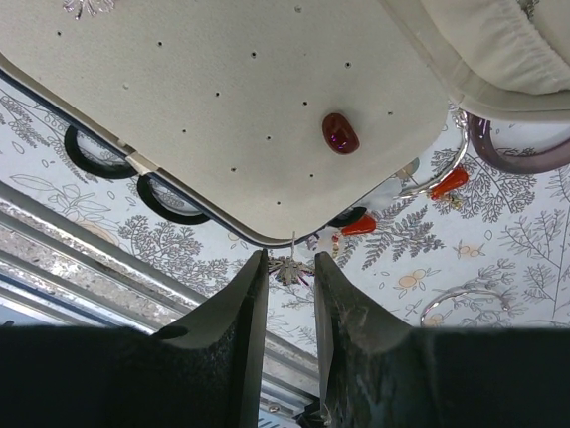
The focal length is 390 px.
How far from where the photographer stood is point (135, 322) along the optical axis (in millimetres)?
285

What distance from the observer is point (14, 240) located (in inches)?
9.04

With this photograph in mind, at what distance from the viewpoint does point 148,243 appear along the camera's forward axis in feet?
0.776

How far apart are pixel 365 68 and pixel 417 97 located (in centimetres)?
2.4

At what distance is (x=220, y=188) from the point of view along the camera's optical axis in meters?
0.172

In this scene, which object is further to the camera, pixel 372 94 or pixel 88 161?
pixel 88 161

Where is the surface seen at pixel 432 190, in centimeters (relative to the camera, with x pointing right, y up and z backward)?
(8.3, 1.3, -21.6)

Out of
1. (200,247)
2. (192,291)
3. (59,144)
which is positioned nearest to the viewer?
(59,144)

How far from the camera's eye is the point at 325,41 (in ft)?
0.434

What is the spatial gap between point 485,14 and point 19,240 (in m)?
0.257

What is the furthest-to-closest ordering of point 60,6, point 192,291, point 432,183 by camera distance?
point 192,291, point 432,183, point 60,6

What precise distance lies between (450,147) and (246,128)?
4.43 inches

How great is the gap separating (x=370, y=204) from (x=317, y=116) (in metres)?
0.087

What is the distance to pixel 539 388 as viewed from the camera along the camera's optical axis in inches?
1.21

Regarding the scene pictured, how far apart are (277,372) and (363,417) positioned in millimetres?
294

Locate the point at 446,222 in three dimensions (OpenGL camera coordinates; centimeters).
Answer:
(9.8, -0.5, -23.5)

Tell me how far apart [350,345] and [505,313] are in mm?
288

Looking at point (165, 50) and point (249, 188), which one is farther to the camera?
point (249, 188)

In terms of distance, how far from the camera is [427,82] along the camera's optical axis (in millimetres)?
142

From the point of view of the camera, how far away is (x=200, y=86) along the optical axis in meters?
0.142

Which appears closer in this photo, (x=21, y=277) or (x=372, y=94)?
(x=372, y=94)

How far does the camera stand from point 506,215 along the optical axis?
0.767ft

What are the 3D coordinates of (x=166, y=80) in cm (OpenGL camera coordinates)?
(-4.3, 4.8, -14.0)
